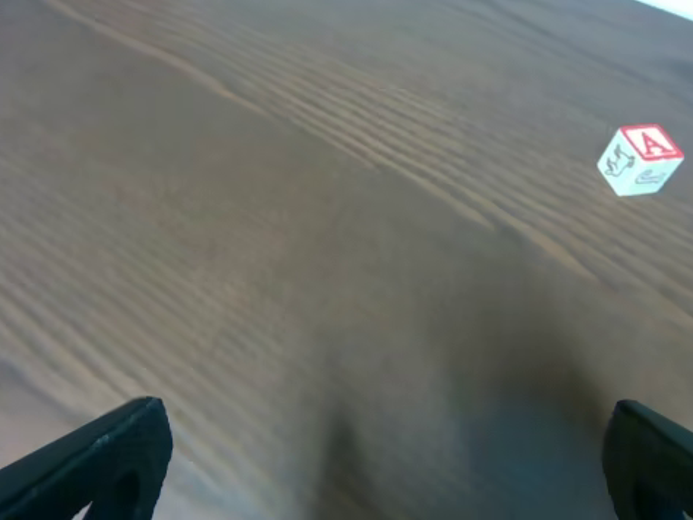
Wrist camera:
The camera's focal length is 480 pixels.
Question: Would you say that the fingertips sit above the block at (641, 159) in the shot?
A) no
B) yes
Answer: A

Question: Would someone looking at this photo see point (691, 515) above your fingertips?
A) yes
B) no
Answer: B

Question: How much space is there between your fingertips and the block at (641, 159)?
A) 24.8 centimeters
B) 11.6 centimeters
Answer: A

